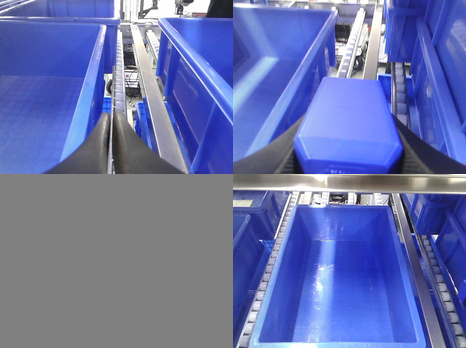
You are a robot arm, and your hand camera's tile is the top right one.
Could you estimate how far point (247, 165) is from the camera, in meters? 0.063 m
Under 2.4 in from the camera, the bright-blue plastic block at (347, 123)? no
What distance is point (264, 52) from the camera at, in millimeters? 603 mm
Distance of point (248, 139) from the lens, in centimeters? 37.8 cm
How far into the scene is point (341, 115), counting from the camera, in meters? 0.088 m
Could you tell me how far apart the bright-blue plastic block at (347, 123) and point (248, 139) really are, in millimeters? 377 mm
